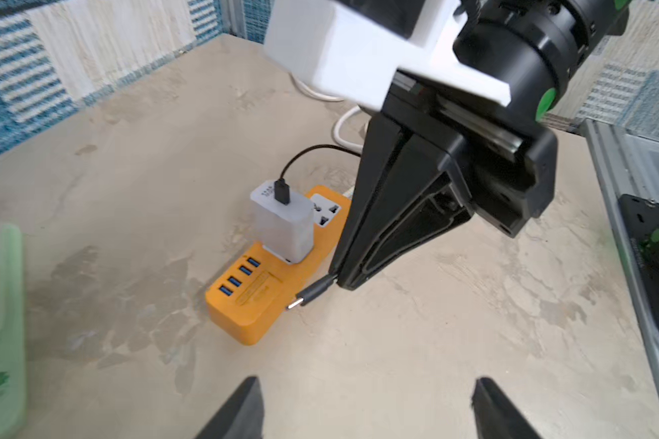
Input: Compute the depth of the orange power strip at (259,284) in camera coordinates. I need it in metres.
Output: I'd estimate 0.276 metres.
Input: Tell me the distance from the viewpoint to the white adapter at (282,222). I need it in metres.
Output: Roughly 0.269 metres.
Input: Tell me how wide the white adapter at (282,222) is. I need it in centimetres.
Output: 5.5 centimetres or so.
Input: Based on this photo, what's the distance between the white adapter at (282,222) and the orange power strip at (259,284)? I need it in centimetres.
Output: That's roughly 5.3 centimetres.
